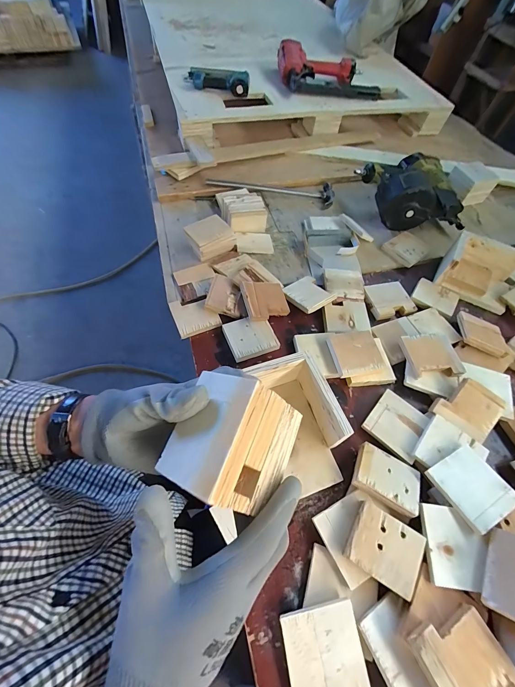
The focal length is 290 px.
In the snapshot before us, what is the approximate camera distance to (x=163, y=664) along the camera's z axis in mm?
177

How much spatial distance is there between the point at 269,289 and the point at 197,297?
0.499 feet

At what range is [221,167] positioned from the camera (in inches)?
32.29

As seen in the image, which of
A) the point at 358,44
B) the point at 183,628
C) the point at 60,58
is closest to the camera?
the point at 183,628

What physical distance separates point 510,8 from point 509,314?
2054 millimetres

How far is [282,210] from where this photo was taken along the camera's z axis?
2.638 feet

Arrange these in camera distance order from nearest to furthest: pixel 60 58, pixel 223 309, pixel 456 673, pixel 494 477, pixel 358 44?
pixel 456 673 < pixel 494 477 < pixel 223 309 < pixel 358 44 < pixel 60 58

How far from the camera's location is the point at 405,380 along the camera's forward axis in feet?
1.785

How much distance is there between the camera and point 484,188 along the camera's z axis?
33.00 inches

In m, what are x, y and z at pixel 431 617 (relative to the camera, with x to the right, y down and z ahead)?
(0.209, 0.328, 0.369)

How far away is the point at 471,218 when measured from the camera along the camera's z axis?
816 millimetres

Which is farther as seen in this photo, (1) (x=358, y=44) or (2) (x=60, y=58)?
(2) (x=60, y=58)

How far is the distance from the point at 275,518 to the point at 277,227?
27.87 inches

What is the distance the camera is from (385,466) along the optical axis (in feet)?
1.494

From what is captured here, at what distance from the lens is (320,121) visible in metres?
0.908

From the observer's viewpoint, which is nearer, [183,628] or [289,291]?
[183,628]

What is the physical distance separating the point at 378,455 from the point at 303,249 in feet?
1.620

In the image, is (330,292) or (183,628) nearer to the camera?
(183,628)

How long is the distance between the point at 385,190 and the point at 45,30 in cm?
206.7

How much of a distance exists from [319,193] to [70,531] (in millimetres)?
880

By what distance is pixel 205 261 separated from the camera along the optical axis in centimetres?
68.1

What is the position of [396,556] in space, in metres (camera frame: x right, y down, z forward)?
(0.179, 0.274, 0.394)

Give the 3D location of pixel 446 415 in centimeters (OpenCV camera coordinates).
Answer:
(31.4, 11.7, 50.2)
